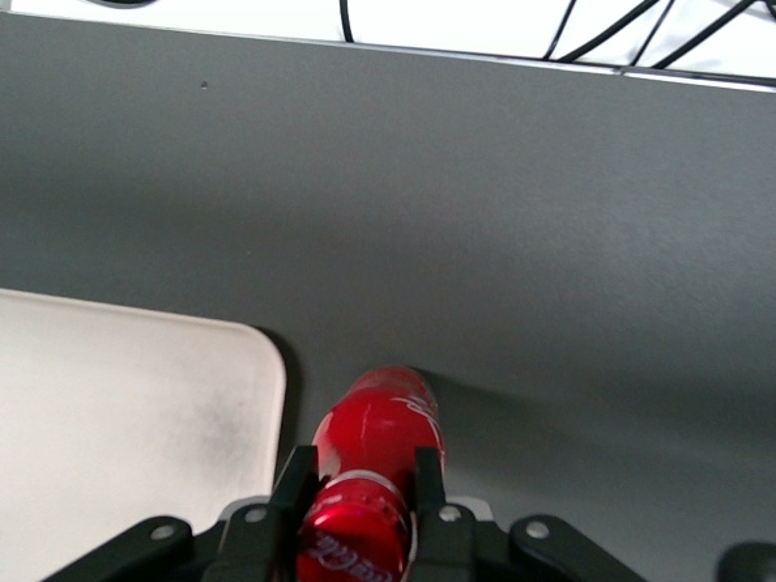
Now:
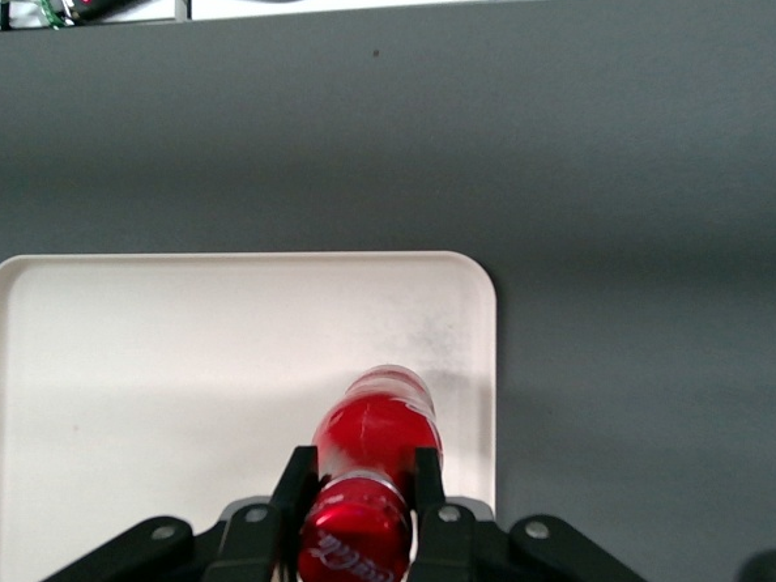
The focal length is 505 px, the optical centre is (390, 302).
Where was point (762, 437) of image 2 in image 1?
hidden
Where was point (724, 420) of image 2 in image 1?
hidden
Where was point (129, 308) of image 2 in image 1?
out of view
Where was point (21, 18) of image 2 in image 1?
out of view
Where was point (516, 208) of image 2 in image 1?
[328, 286]
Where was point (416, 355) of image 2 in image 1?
[201, 429]
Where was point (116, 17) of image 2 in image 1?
out of view
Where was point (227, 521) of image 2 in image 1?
on the gripper
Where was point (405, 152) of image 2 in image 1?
[219, 204]
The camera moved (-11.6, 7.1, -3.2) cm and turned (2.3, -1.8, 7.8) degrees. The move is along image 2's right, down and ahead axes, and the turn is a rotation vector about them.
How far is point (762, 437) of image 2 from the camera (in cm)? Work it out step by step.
Match in image 1: hidden, so can't triangulate
Estimated depth ≈ 32.6 cm
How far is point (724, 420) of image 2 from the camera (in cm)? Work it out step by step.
Match in image 1: hidden, so can't triangulate
Estimated depth ≈ 32.8 cm
